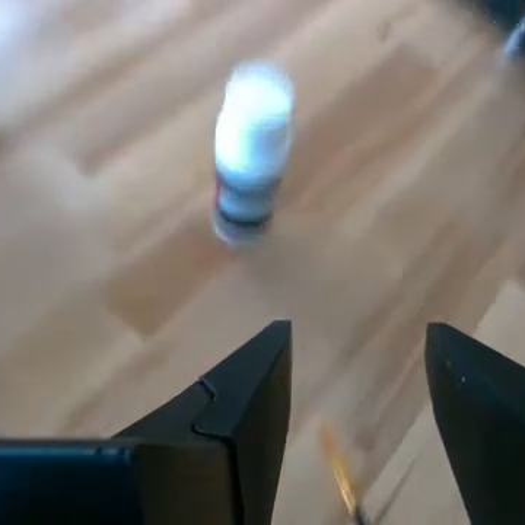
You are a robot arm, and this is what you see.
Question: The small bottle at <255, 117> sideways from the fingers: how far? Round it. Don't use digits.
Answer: left by three centimetres

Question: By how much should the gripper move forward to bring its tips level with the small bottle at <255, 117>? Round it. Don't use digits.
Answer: nine centimetres

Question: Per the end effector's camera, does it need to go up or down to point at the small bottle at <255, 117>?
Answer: up

